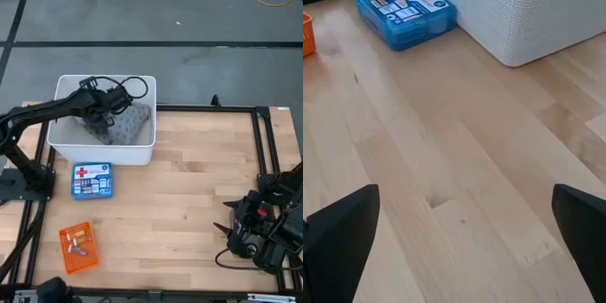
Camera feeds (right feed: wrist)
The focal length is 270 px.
What's the sideways correction so the jaws line up with the blue first-aid box seen at column 407, row 17? A rough figure will do.
Answer: 7 centimetres to the left.
Looking through the wrist camera, do I go up or down to face the blue first-aid box seen at column 407, row 17 head-on?
Answer: Up.
What depth does the camera see the blue first-aid box seen at column 407, row 17 at? A rough figure will do.
Answer: 45 centimetres.
